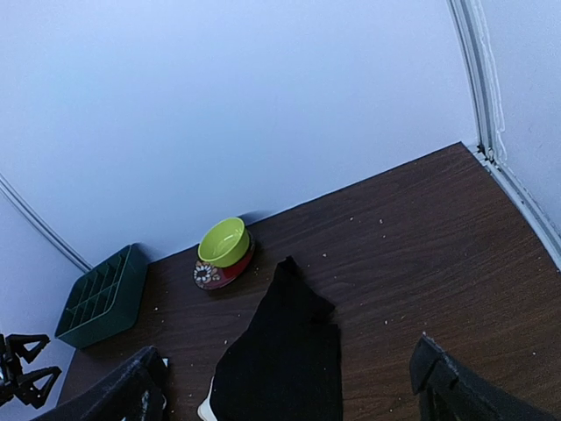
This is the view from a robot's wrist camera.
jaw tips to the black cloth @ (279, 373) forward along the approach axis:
18.6 cm.
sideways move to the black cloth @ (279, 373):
Left: 1.1 cm.
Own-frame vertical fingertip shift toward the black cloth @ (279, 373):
Down.
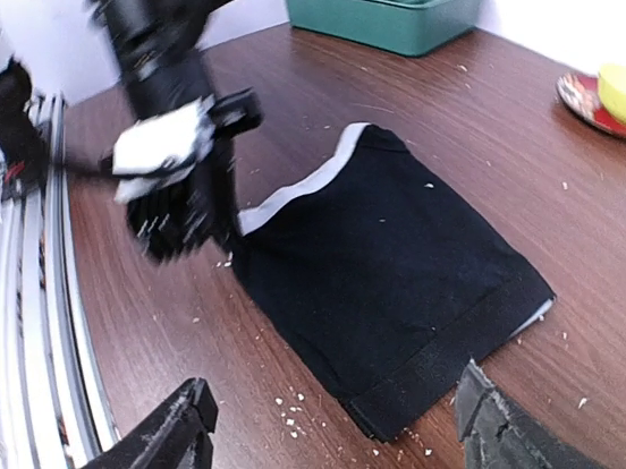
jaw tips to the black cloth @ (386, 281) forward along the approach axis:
15.2 cm.
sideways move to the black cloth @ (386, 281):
Right: 3.7 cm.
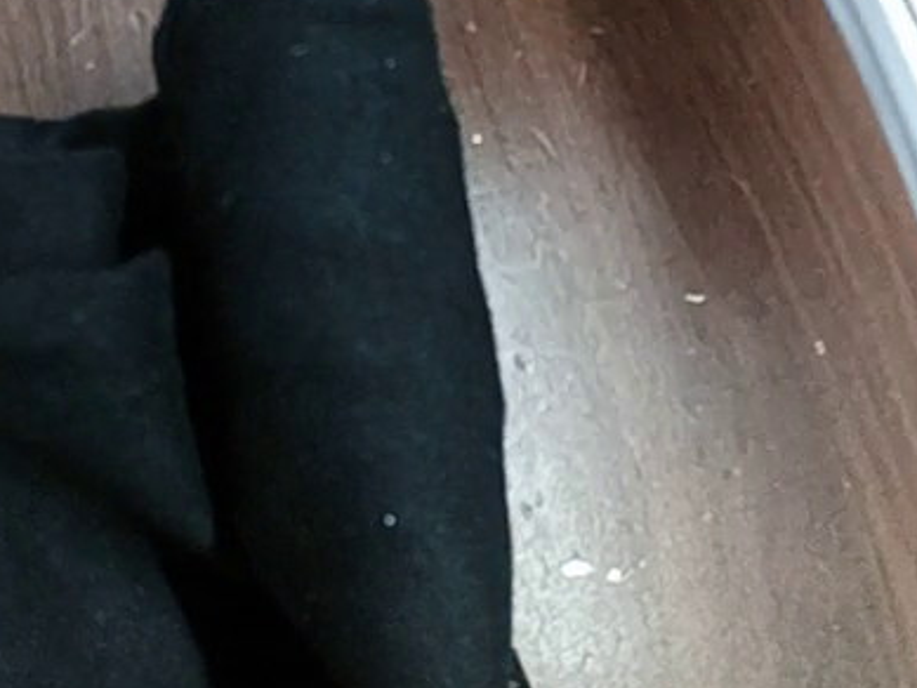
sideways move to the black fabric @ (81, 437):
Left: 3.5 cm.
